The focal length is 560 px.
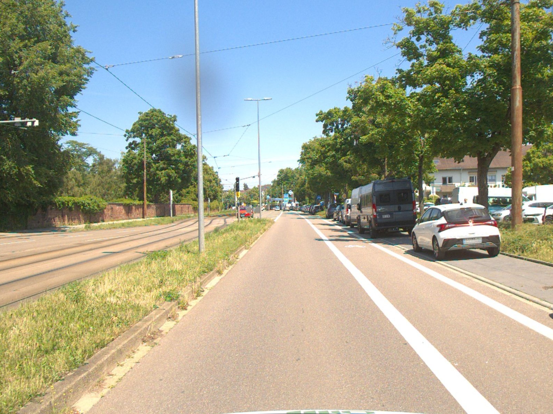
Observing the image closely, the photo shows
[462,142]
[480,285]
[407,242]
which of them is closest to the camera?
[480,285]

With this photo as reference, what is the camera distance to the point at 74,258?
62.5 feet

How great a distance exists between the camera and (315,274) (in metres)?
12.5

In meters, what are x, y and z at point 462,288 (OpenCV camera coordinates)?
(3.45, 1.45, 10.22)

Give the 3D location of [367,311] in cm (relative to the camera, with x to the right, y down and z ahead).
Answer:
(135, 148, 822)

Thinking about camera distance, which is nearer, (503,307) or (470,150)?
(503,307)

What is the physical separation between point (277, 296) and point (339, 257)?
23.2 feet

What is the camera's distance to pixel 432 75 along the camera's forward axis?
2058 centimetres

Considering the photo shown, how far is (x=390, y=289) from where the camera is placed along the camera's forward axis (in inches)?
402

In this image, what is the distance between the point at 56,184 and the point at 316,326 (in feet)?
133

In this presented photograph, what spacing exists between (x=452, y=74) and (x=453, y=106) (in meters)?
2.03

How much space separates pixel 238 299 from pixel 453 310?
3464 mm

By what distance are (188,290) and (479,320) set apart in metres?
4.45

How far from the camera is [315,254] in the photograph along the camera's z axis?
17.8 metres

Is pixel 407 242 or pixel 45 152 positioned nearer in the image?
pixel 407 242

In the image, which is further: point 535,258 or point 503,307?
point 535,258

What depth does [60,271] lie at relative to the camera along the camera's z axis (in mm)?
15273

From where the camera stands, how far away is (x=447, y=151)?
816 inches

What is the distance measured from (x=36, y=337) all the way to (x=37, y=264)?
12.2 metres

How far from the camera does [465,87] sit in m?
22.4

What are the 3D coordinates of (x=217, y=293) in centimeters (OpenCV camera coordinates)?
(-105, 147, 999)

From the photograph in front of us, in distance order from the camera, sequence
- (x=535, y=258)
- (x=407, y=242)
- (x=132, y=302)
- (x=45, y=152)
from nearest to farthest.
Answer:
(x=132, y=302) < (x=535, y=258) < (x=407, y=242) < (x=45, y=152)

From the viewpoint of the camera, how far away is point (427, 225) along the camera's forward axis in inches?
653
